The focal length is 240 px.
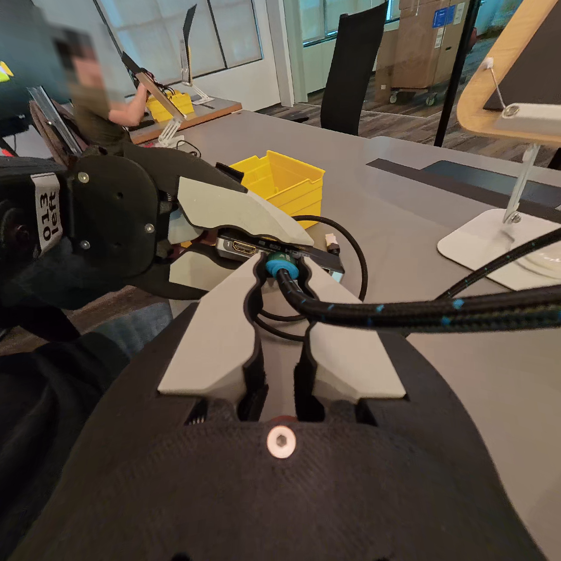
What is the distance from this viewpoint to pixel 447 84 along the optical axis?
9.936 feet

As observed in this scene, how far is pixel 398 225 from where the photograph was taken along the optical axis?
435 mm

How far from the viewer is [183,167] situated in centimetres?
13.8

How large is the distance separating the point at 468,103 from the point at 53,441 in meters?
0.583

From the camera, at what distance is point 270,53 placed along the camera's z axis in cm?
425.9

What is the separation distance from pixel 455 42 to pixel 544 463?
425.4cm

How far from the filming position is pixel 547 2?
0.250 metres

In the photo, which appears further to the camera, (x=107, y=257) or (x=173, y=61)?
(x=173, y=61)

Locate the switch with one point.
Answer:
(319, 258)

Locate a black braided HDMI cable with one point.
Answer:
(425, 312)

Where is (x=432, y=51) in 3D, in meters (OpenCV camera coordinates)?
(1.745, -2.630, 2.700)

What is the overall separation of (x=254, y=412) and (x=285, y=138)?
1005 mm

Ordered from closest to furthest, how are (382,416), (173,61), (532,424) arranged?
(382,416) < (532,424) < (173,61)

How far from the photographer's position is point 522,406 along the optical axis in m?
0.218

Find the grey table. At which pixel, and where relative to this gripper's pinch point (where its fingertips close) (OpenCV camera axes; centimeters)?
(503, 403), offset (20.9, 13.1, 6.9)

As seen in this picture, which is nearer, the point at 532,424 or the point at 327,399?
the point at 327,399

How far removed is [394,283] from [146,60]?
5.247 m

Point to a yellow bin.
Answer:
(282, 185)

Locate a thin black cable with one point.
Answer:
(361, 258)

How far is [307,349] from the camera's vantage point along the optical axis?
0.248 ft

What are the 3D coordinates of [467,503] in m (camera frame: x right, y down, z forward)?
(0.033, 0.040, 0.042)

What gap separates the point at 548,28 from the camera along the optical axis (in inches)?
9.57
